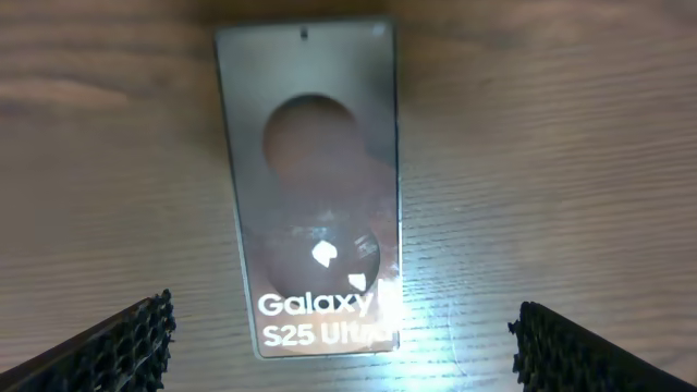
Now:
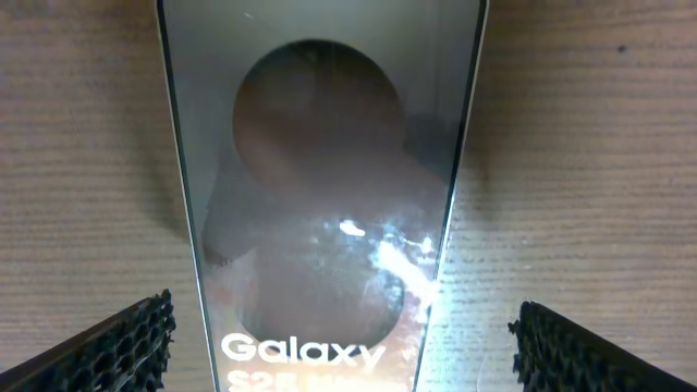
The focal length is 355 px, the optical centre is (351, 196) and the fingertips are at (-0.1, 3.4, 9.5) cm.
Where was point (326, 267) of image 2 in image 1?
[327, 241]
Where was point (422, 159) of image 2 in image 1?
[374, 155]
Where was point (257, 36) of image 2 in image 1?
[274, 96]
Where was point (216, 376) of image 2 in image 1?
[255, 331]
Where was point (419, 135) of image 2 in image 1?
[373, 141]
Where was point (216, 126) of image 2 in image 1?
[252, 149]
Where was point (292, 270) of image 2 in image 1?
[304, 244]
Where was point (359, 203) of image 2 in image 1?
[345, 193]
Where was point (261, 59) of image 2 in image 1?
[277, 108]
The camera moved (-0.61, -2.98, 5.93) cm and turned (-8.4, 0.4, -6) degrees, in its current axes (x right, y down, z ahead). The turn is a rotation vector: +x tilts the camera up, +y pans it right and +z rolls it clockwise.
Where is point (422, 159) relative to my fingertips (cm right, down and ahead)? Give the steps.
In image 1: (374, 155)
Lens distortion: small
Corrected for the turn = (374, 155) rotated by (8.4, -0.4, 6) degrees = (379, 104)
Shift in y = 104 − 159 = -55 px
Pixels from centre = 104 − 196 = -92 px
Depth = (focal length × move down − pixels from centre × move ahead) / shift = (355 × (-2.98) − (-92) × 5.93) / (-55) = (-1057.9 − (-545.56)) / (-55) = -512.34 / (-55) = 9.3 cm
Right of the camera = (x − centre x) × depth / focal length = (422 − 351) × 9.3 / 355 = 1.9 cm
Down from the camera = (y − centre y) × depth / focal length = (159 − 196) × 9.3 / 355 = -1.0 cm
Offset = (right, down, depth) − fingertips = (1.9, -1.0, 9.3) − (-0.1, 3.4, 9.5) = (2.0, -4.4, -0.2) cm
If I closed now, would that point be between the fingertips? no
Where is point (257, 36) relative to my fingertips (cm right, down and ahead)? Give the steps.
In image 1: (274, 96)
Lens distortion: small
Corrected for the turn = (274, 96) rotated by (8.4, -0.4, 6) degrees = (281, 29)
Shift in x = 281 − 257 = 24 px
Pixels from centre = 281 − 351 = -70 px
Depth = (focal length × move right − pixels from centre × move ahead) / shift = (355 × (-0.61) − (-70) × 5.93) / 24 = (-216.55 − (-415.1)) / 24 = 198.55 / 24 = 8.3 cm
Right of the camera = (x − centre x) × depth / focal length = (257 − 351) × 8.3 / 355 = -2.2 cm
Down from the camera = (y − centre y) × depth / focal length = (36 − 196) × 8.3 / 355 = -3.7 cm
Offset = (right, down, depth) − fingertips = (-2.2, -3.7, 8.3) − (-0.1, 3.4, 9.5) = (-2.1, -7.1, -1.2) cm
If I closed now, would that point be between the fingertips? no
